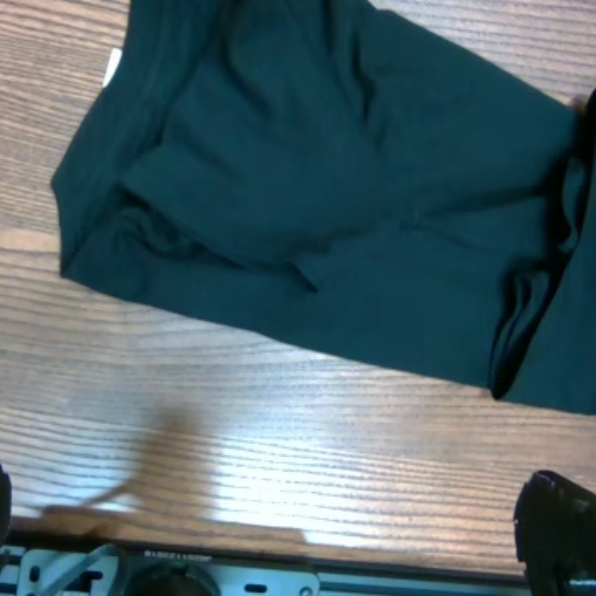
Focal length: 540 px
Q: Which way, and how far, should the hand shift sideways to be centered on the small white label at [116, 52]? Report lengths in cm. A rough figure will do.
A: 10 centimeters left or so.
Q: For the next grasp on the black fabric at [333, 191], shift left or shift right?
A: Looks like right.
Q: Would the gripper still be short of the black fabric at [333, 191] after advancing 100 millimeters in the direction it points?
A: yes
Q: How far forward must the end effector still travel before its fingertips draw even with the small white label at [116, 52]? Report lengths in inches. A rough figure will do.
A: 12 inches or so.
